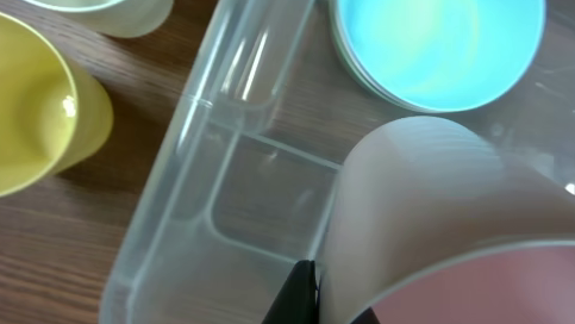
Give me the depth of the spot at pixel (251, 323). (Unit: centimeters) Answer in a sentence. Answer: Judging by eye, the spot at pixel (251, 323) is 26.2 cm from the camera.
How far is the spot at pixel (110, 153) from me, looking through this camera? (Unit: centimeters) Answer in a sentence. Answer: The spot at pixel (110, 153) lies at roughly 24.6 cm from the camera.
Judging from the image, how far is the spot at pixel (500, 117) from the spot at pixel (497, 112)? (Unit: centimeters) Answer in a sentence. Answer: The actual distance between the spot at pixel (500, 117) and the spot at pixel (497, 112) is close to 0.5 cm.
